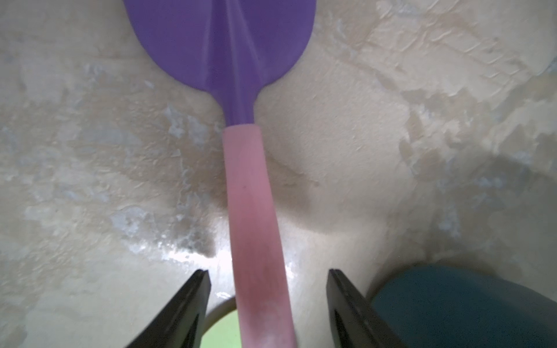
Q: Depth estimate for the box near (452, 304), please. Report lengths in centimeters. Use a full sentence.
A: From where the picture was taken, the box near (452, 304) is about 9.3 centimeters away.
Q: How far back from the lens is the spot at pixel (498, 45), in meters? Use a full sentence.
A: The distance between the lens and the spot at pixel (498, 45) is 0.100 meters.
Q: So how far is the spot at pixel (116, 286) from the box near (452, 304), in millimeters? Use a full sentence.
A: The direct distance between the spot at pixel (116, 286) and the box near (452, 304) works out to 166 millimeters.
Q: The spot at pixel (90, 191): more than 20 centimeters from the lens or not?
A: no
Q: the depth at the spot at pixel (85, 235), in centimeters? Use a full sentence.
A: Along the camera's viewing axis, the spot at pixel (85, 235) is 9.2 centimeters out.
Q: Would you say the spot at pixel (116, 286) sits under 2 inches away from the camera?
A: no
